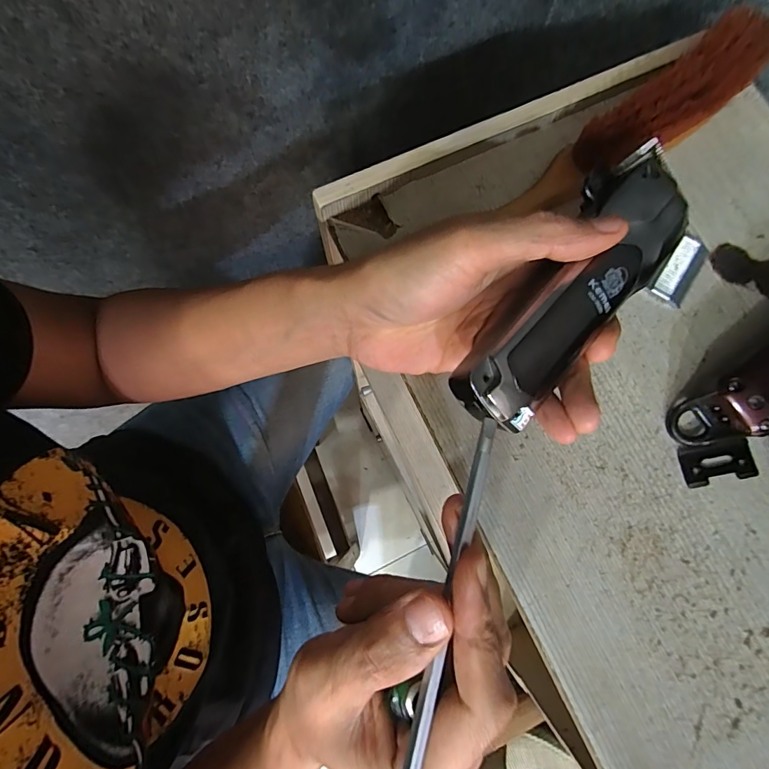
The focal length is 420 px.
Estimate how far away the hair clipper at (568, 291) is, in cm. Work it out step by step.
Edge pixels: (659, 142), (469, 414)
Real size ≈ 15.6 cm
Size in pixels = √((659 − 469)² + (414 − 142)²) = 332 px
Distance from the camera = focal length × real size ÷ size in pixels = 420 × 15.6 ÷ 332 = 19.7 cm
